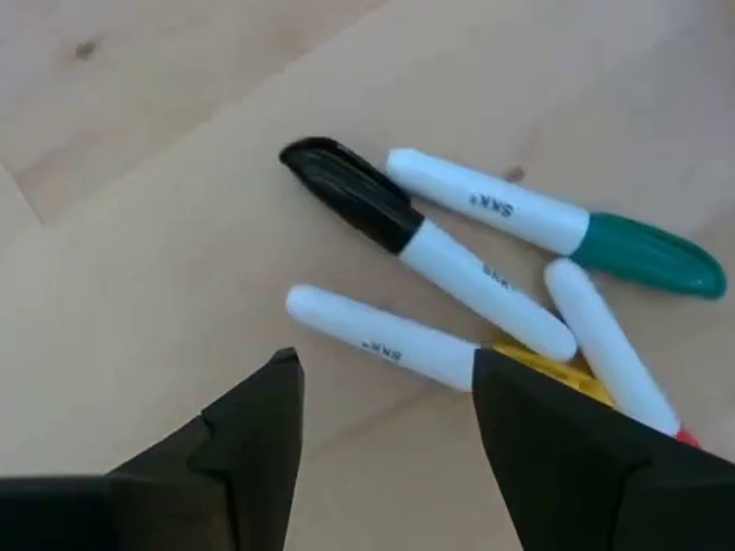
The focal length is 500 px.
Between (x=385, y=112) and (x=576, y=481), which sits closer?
(x=576, y=481)

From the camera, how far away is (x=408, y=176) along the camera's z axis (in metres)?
0.131

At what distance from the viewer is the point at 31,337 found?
0.440ft

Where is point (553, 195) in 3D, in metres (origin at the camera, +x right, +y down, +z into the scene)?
(0.051, -0.022, 0.140)

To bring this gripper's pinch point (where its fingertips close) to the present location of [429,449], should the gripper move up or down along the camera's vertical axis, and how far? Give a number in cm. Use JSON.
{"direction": "down", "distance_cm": 2.9}

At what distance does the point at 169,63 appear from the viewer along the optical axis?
0.133 meters

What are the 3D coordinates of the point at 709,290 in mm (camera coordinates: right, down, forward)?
(91, 4, 137)

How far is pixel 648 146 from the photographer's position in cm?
14.0

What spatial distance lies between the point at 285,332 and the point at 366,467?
0.045m

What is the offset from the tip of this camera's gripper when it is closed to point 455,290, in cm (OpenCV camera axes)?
(2.0, -1.6, 2.3)

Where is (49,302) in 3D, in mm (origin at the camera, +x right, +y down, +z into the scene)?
(-90, 8, 134)

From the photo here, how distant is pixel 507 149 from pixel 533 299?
42mm

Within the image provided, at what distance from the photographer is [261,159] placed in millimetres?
135

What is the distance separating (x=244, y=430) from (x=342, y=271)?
0.242 ft

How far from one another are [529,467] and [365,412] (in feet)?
0.211

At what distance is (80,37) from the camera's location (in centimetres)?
13.1

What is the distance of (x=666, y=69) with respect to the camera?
139 mm

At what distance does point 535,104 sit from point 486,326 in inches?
2.45

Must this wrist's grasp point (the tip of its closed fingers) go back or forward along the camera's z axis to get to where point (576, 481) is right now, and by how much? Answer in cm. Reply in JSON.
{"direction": "back", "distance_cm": 4.0}

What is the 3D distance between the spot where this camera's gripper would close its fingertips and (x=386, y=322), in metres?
0.022

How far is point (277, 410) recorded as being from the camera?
7.9 centimetres

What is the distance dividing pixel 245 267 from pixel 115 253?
37 millimetres

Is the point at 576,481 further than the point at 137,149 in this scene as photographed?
No

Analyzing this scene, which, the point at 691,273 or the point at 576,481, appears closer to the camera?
the point at 576,481

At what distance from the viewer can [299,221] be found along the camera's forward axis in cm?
13.6
